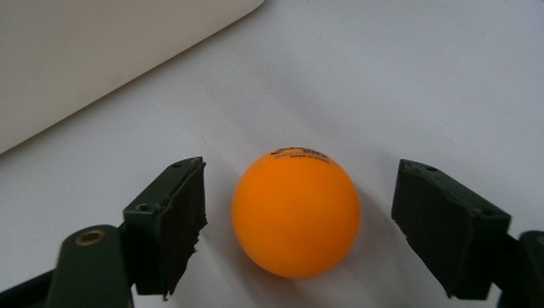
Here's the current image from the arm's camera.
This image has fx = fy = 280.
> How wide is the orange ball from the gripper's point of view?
1.5 in
